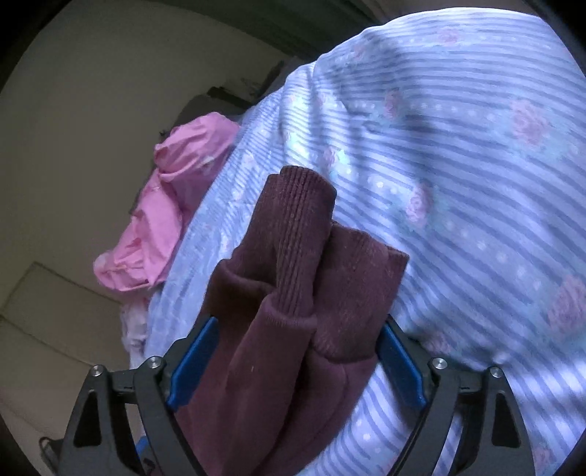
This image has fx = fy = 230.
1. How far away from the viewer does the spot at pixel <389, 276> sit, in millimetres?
About 87 millimetres
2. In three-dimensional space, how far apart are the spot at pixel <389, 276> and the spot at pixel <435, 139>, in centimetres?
About 6.7 centimetres
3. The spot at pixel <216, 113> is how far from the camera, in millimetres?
About 594 millimetres
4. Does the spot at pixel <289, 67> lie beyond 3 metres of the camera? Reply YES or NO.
NO
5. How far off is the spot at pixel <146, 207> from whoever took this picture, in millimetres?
About 590 millimetres
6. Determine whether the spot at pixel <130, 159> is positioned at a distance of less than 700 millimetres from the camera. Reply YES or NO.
NO
